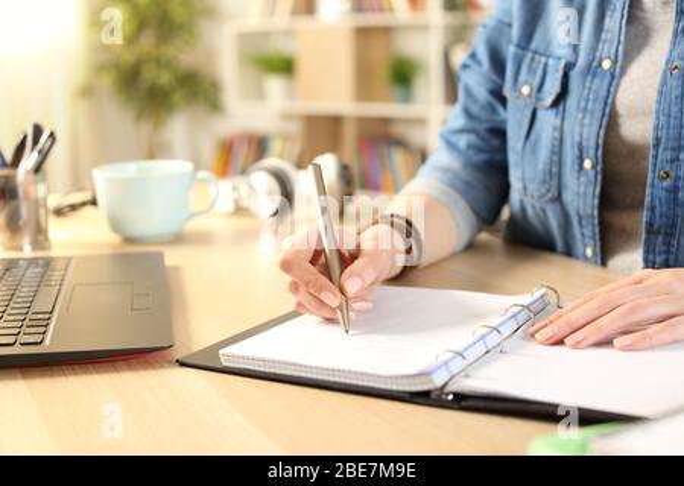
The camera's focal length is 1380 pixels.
(1) From the image, estimate how long the blue mug really is.
a: 19.1cm
b: 11.8cm
Solution: b
(2) Which of these two is the bigger thing: the white notebook page located at [376, 339], the pen located at [330, 243]?
a: the white notebook page
b: the pen
Solution: a
(3) Please report the distance between the lens and the pen located at [330, 243].
a: 103.2cm
b: 57.6cm
Solution: a
(4) Measure the width of the pen located at [330, 243] from the image.
Solution: 0.9cm
